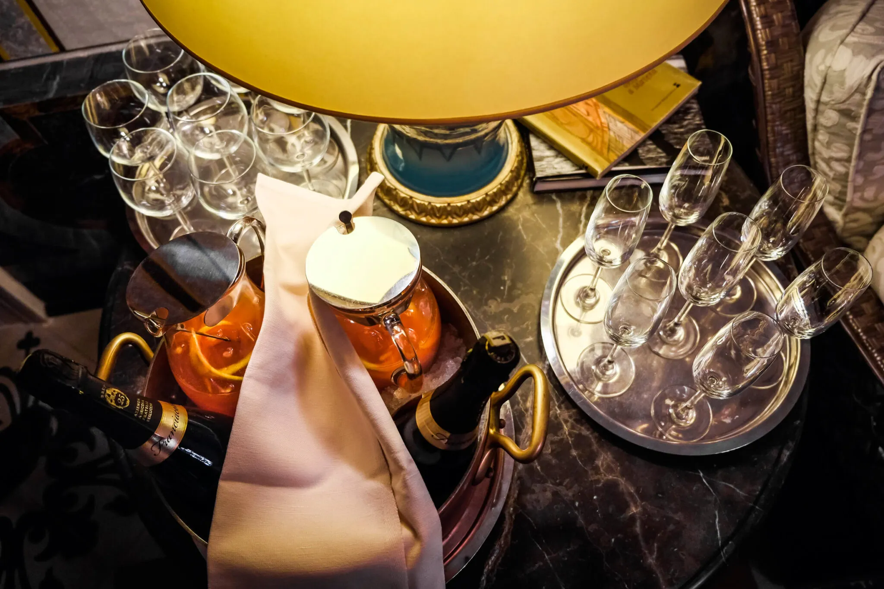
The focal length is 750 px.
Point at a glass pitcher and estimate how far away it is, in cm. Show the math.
Location: (203, 311)
Edges: (192, 233), (216, 411)
Size in the image = √((216 - 192)² + (411 - 233)²) = 180 px
Actual size ≈ 16.8 cm
Distance = focal length × actual size / size in the image = 750 × 16.8 / 180 = 70.0 cm
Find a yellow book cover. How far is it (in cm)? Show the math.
Location: (614, 118)
Edges: (554, 145), (698, 81)
Size in the image = √((698 - 554)² + (145 - 81)²) = 158 px
Actual size ≈ 21.6 cm
Distance = focal length × actual size / size in the image = 750 × 21.6 / 158 = 102.5 cm
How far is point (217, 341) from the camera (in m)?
0.727
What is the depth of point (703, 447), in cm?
83.4
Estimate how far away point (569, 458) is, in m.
0.853
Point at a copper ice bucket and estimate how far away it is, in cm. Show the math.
Location: (482, 470)
Edges: (96, 371), (531, 459)
Size in the image = √((531 - 96)² + (459 - 371)²) = 444 px
Actual size ≈ 44.9 cm
Distance = focal length × actual size / size in the image = 750 × 44.9 / 444 = 75.8 cm
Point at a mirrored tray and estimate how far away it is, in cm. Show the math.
Location: (665, 371)
Edges: (540, 313), (795, 403)
Size in the image = √((795 - 540)² + (403 - 313)²) = 270 px
Actual size ≈ 32.2 cm
Distance = focal length × actual size / size in the image = 750 × 32.2 / 270 = 89.4 cm
